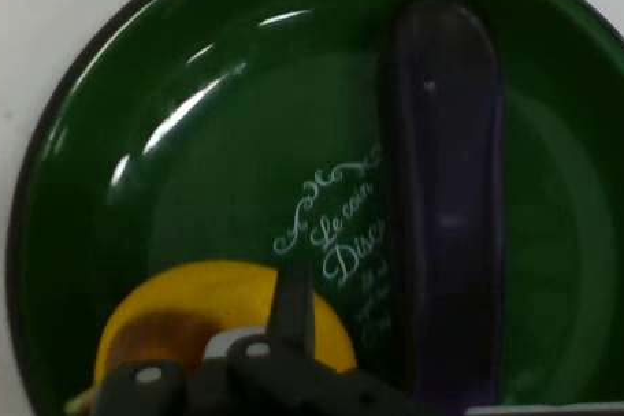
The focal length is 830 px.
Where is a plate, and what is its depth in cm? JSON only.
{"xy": [208, 127], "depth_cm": 30.0}
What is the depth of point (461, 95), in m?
0.271
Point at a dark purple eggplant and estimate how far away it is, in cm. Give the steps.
Pixel: (446, 199)
Edges: (389, 203), (502, 203)
Span in pixels = 502 - 389 = 113 px
Physical span: about 3.7 cm
Depth = focal length * physical span / span in pixels = 830 * 3.7 / 113 = 27.2 cm
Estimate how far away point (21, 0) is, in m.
0.312
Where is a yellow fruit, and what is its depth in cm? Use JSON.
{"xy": [182, 327], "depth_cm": 20.7}
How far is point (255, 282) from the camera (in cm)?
24.1
